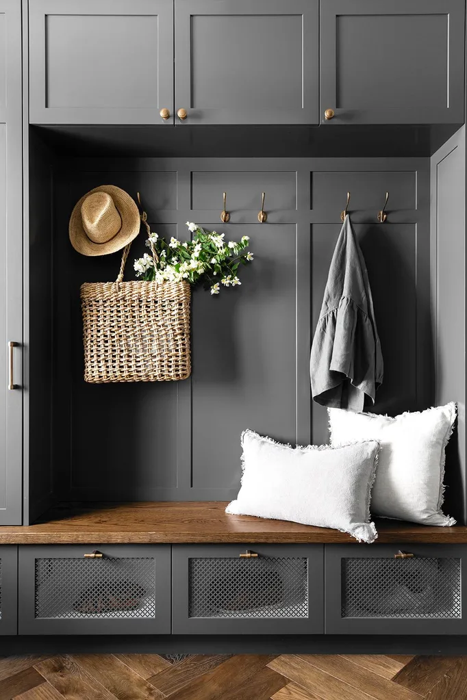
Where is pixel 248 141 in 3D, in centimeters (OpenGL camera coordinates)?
(6, 85, -204)

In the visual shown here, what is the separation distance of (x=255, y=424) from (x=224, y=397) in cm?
18

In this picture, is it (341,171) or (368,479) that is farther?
(341,171)

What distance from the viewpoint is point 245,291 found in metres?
2.23

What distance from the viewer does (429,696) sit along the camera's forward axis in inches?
67.2

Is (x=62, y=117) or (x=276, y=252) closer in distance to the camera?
(x=62, y=117)

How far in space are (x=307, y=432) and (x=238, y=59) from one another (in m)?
1.52

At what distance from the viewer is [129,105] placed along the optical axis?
1879 millimetres

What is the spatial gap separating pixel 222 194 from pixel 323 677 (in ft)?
6.37

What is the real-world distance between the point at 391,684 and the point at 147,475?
3.98ft

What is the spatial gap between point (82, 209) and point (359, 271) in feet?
3.88

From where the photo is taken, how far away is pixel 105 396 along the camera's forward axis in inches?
88.1

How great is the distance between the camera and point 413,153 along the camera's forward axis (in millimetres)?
2182

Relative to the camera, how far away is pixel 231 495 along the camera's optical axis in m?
2.22

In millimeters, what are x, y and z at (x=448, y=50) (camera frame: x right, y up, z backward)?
(808, 1122, -1883)

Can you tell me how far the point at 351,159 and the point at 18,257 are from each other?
1.46 meters

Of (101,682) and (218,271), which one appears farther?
(218,271)

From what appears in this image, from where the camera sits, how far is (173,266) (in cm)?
210

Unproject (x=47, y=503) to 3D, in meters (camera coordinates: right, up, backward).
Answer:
(-0.78, -0.64, -2.10)

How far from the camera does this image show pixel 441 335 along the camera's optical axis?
6.97ft

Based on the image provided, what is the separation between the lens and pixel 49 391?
7.05 feet
